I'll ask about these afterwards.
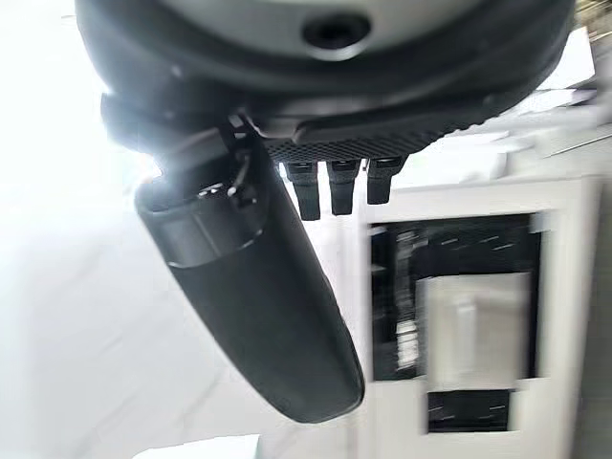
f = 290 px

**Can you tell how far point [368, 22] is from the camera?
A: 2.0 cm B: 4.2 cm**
B

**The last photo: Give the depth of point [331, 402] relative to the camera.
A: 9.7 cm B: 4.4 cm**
A

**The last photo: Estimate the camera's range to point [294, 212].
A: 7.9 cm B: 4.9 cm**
A

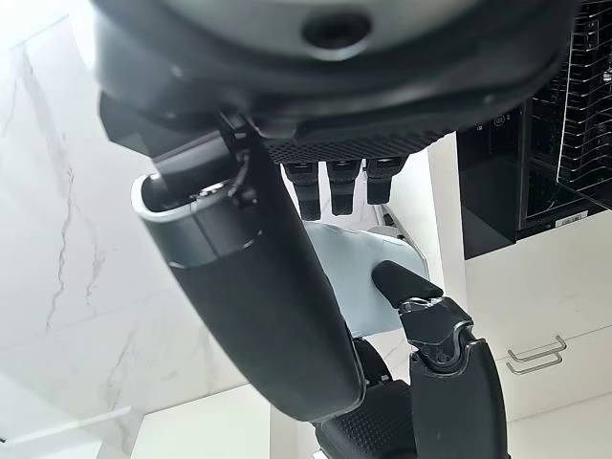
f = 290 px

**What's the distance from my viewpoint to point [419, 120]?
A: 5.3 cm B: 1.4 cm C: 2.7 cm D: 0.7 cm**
A

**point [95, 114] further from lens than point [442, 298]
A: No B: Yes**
B

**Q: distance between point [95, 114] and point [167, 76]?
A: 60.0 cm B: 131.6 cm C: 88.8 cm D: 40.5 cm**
C

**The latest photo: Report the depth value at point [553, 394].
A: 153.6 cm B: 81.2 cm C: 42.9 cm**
B

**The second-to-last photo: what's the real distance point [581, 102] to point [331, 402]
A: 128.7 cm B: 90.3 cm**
A

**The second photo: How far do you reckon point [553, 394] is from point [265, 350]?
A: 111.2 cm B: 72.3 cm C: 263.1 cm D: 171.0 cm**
A

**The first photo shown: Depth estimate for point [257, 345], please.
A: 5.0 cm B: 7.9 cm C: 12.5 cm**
B

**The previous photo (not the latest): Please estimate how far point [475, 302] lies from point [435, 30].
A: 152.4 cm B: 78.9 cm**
B

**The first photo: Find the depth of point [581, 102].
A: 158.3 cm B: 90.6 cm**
B

